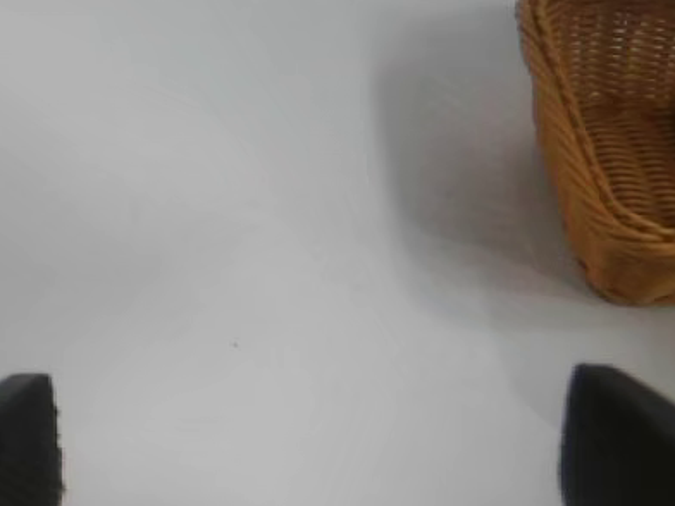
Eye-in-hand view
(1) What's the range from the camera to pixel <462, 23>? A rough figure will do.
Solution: 0.59 m
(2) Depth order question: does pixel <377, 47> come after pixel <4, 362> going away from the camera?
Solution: Yes
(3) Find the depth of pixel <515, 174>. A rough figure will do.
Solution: 0.50 m
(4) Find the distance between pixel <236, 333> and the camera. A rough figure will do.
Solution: 0.42 m
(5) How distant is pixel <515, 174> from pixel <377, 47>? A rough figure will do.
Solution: 0.13 m
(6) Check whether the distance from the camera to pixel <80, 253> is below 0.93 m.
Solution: Yes
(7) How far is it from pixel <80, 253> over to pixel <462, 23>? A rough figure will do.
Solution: 0.30 m
